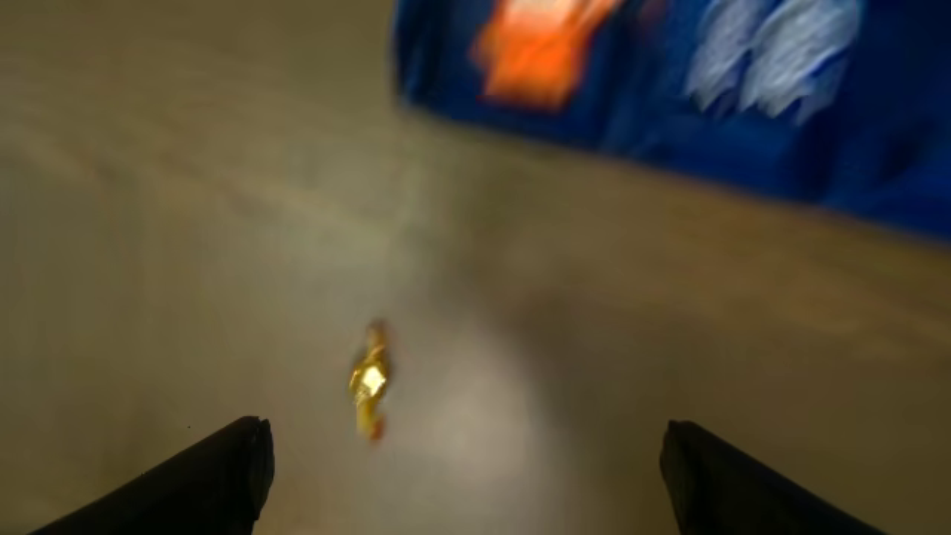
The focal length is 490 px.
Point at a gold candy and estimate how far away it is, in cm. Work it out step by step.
Pixel: (369, 388)
Endpoints: (362, 435), (377, 320)
Size in pixels = sqrt((377 - 362)^2 + (435 - 320)^2) = 116 px
Physical size ≈ 6.2 cm
Distance from the camera = focal length * physical size / size in pixels = 490 * 6.2 / 116 = 26.2 cm
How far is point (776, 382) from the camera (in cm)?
25.8
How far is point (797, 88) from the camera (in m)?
0.21
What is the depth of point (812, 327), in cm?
25.5
